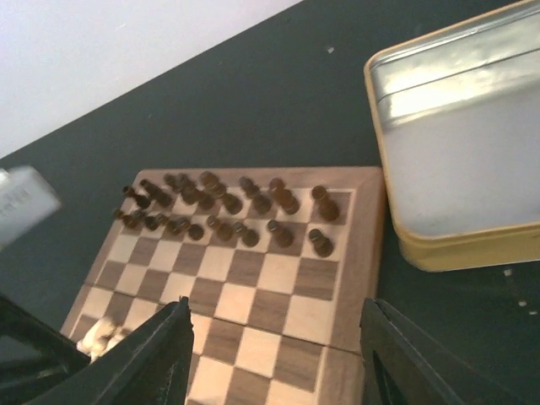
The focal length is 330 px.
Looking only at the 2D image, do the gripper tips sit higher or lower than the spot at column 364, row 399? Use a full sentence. In the 2D image, the gripper tips appear higher than the spot at column 364, row 399.
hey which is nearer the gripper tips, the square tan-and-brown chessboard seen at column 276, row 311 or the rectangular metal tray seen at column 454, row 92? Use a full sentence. Comparing the square tan-and-brown chessboard with the rectangular metal tray, the fingertips are nearer to the square tan-and-brown chessboard.
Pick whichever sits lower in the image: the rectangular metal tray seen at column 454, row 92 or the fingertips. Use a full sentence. The fingertips are lower in the image.
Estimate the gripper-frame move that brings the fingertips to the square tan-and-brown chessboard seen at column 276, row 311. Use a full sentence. Measured from the fingertips in gripper coordinates, the square tan-and-brown chessboard seen at column 276, row 311 lies 0.1 inches right, 4.2 inches down and 4.5 inches forward.
